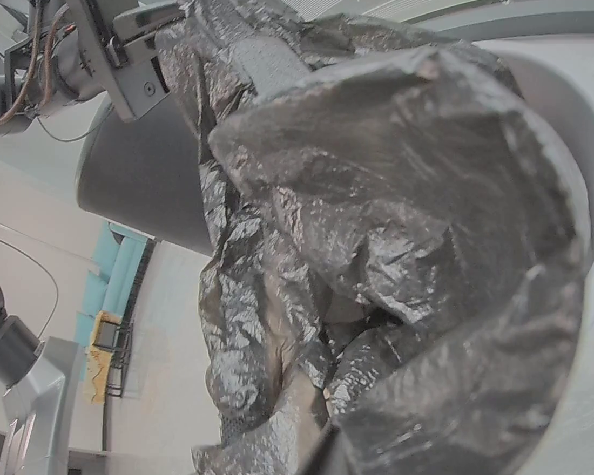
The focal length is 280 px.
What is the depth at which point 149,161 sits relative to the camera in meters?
0.380

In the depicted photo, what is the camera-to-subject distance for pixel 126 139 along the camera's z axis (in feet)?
1.122

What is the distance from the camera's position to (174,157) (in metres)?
0.400

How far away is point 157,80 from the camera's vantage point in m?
0.190

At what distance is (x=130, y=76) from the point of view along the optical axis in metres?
0.172

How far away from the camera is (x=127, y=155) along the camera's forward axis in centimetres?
35.6
